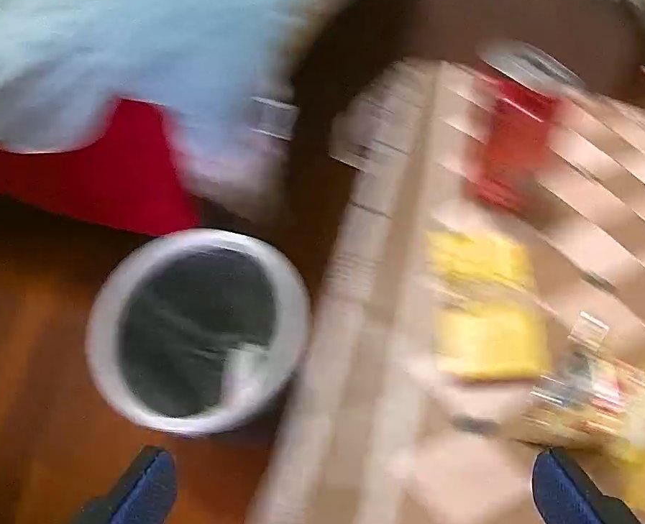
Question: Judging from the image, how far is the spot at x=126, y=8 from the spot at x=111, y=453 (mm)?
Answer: ~701 mm

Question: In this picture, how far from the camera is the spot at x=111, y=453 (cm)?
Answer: ~66.8 cm

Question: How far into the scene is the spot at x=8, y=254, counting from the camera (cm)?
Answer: ~99.8 cm

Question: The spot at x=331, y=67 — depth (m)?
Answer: ~1.288 m

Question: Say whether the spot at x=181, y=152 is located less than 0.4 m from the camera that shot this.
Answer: no

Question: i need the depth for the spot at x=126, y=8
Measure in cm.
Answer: ~45.2 cm

